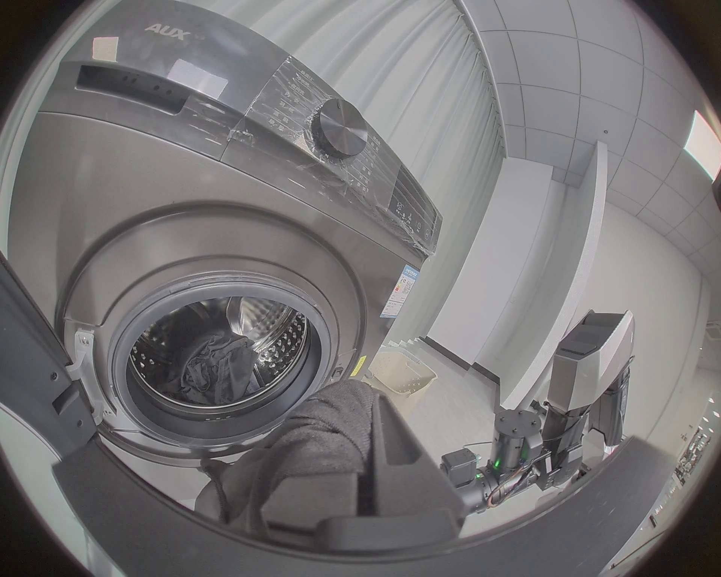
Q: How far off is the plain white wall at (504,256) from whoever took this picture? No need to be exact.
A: 1.98 m, roughly.
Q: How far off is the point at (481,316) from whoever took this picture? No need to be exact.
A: 2.10 m, roughly.
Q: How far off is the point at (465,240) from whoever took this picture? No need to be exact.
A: 2.00 m, roughly.
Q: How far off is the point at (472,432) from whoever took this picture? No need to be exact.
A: 1.00 m, roughly.
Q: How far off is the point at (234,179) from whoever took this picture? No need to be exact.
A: 0.13 m, roughly.
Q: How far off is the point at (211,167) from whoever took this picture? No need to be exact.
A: 0.11 m, roughly.
